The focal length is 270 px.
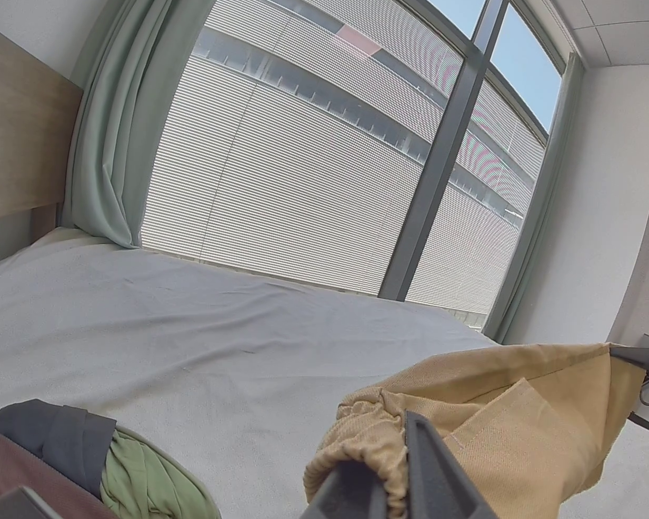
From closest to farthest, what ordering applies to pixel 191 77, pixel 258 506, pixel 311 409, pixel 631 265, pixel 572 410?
pixel 572 410 < pixel 258 506 < pixel 311 409 < pixel 191 77 < pixel 631 265

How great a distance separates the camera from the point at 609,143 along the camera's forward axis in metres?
1.280

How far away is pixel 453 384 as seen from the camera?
12.5cm

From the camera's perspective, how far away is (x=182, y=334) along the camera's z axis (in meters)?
0.544

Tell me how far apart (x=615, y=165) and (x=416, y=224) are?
5.562 feet

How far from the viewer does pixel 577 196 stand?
1.481 metres

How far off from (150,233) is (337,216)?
83.8 cm

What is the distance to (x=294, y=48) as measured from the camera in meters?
1.052

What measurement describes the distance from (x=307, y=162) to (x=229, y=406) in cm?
107.0

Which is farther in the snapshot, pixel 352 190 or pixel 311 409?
pixel 352 190

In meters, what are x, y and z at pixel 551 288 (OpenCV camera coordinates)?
(1.659, 0.200, 1.557)

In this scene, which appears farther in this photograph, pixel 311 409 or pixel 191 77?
pixel 191 77

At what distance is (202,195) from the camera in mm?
1090

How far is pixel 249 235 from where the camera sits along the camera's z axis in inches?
47.79

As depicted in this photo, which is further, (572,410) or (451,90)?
(451,90)

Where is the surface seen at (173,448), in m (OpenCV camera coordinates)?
(-0.202, 0.229, 0.288)

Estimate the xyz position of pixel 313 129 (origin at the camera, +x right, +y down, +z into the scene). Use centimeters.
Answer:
(-6.5, -58.8, 120.1)

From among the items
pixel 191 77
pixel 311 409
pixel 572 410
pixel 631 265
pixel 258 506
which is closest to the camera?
pixel 572 410

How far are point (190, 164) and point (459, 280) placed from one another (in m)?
1.648

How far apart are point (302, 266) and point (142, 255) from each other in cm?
70.2

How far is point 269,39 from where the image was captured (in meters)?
1.002

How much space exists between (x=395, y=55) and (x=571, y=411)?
164.5cm

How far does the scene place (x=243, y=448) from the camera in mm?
324
